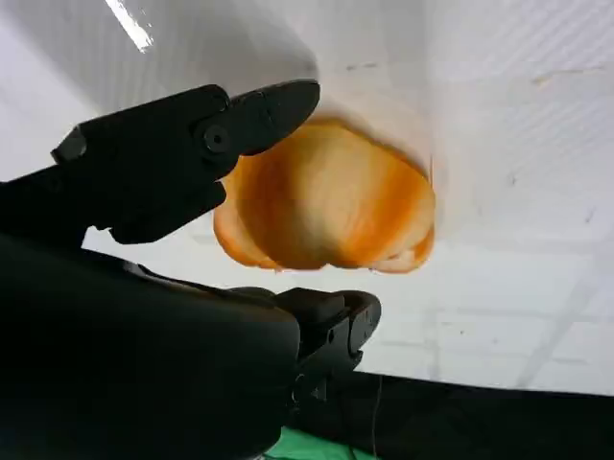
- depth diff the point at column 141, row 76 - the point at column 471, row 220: -3.3 cm.
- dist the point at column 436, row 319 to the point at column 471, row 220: 13.4 cm.
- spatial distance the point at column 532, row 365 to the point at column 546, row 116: 29.0 cm.
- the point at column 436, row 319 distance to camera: 29.5 cm.
